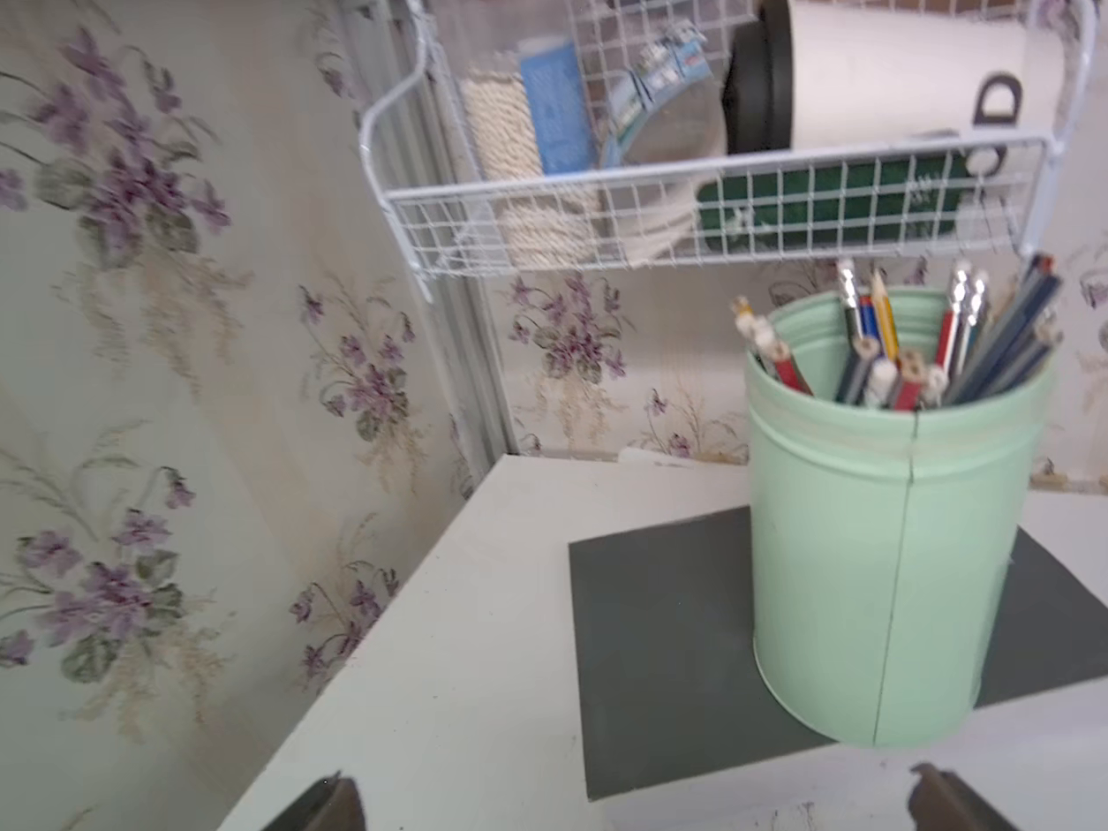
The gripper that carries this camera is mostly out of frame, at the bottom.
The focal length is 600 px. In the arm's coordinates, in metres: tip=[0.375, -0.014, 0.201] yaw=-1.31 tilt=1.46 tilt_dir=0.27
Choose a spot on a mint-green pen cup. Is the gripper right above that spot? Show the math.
Mint-green pen cup: pixel (885, 567)
Where the gripper would land: below the image
Error right in the image ~ 0.081 m
Error up in the image ~ 0.102 m
Image right, in the arm's axes = (cos(yaw), sin(yaw)) = (cos(-1.31), sin(-1.31)) = (0.258, -0.966)
Image up, in the arm's axes = (-sin(yaw), cos(yaw)) = (0.966, 0.258)
Move = error right * image right + error up * image up = 0.081 * (0.258, -0.966) + 0.102 * (0.966, 0.258) = (0.119, -0.052) m
Target = tip + move = (0.375, -0.014) + (0.119, -0.052) = (0.494, -0.066) m
Length of the move = sqrt(0.119**2 + (-0.052)**2) = 0.130 m
Lined up (within 0.02 m)? 0.130 >= 0.02, so no
